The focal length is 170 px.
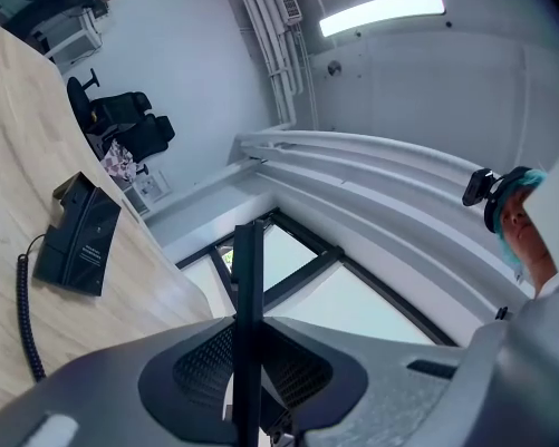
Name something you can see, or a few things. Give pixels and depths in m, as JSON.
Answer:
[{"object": "handset", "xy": [247, 323], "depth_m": 0.093}]

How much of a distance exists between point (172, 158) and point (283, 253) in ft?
6.555

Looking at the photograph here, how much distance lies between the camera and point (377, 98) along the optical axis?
1688 millimetres

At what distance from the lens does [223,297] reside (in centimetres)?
128.3

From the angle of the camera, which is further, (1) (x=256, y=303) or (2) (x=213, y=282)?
(2) (x=213, y=282)

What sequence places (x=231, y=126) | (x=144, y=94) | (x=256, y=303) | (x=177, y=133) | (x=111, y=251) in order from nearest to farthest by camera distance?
(x=256, y=303), (x=111, y=251), (x=144, y=94), (x=177, y=133), (x=231, y=126)

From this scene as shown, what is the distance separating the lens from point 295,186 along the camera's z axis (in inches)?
73.00

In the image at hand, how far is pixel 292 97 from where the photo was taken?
227.3cm

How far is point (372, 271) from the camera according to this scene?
119.6 centimetres

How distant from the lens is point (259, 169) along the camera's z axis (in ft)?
7.984

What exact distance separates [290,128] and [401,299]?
8.273 feet

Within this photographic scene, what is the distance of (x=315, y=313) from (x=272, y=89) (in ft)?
10.543

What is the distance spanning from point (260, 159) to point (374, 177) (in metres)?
1.607

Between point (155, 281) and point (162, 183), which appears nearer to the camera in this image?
point (155, 281)

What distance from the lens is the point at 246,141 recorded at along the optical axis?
2.350 meters

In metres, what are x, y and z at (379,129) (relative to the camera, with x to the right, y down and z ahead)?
(1.276, -1.168, 1.890)

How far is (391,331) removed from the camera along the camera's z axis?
90.8 centimetres

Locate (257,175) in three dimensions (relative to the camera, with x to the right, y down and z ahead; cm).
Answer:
(-30.7, -68.8, 236.2)
